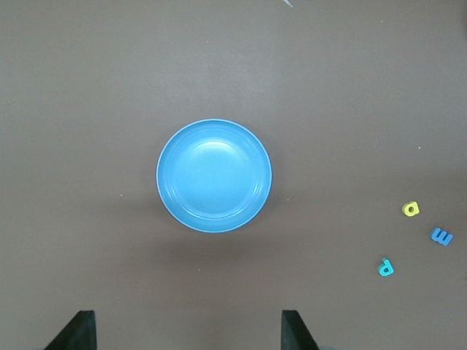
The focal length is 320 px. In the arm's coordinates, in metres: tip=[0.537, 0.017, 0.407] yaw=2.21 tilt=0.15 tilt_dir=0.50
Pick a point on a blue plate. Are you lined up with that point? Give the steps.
Blue plate: at (214, 175)
Where the gripper would land: (207, 179)
Error right in the image ≈ 0.012 m
Error up in the image ≈ 0.006 m
Image right, in the arm's axes = (cos(yaw), sin(yaw)) = (cos(2.21), sin(2.21)) = (-0.597, 0.803)
Image up, in the arm's axes = (-sin(yaw), cos(yaw)) = (-0.803, -0.597)
Move = error right * image right + error up * image up = 0.012 * (-0.597, 0.803) + 0.006 * (-0.803, -0.597) = (-0.012, 0.006) m
Target = tip + move = (0.537, 0.017) + (-0.012, 0.006) = (0.525, 0.023) m
Length of the move = sqrt((-0.012)^2 + 0.006^2) = 0.013 m
Lined up (within 0.02 m)? 0.013 < 0.02, so yes
